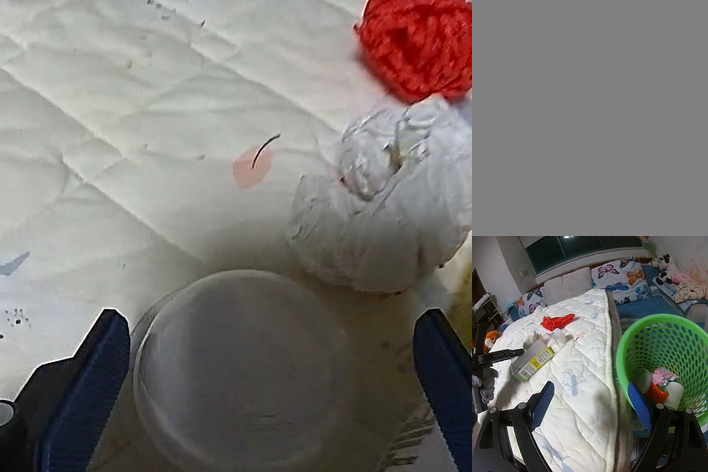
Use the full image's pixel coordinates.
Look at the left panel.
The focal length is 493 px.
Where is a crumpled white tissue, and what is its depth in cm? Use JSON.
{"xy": [389, 198], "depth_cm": 12.8}
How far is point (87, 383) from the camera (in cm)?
8.3
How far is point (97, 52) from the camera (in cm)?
19.4
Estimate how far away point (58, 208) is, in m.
0.153
